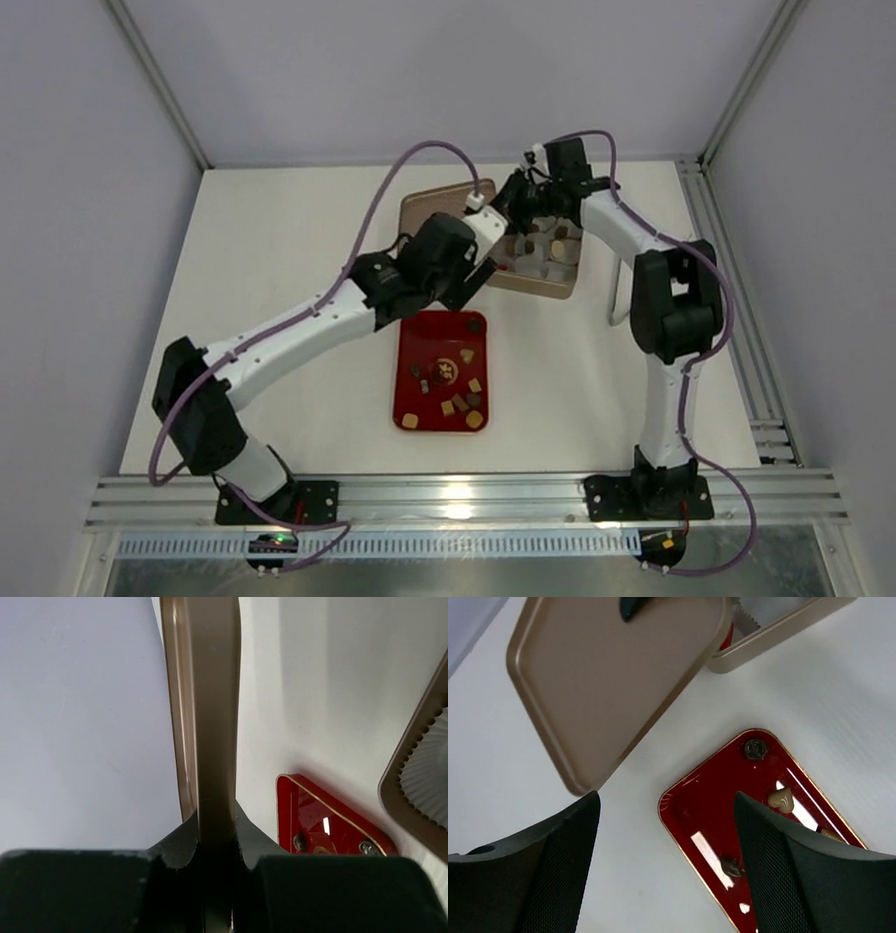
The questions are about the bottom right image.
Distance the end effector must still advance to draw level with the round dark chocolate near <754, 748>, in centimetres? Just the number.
12.8
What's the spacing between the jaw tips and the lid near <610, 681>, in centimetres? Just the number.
10.8
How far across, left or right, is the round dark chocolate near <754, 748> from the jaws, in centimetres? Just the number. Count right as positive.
+9.5
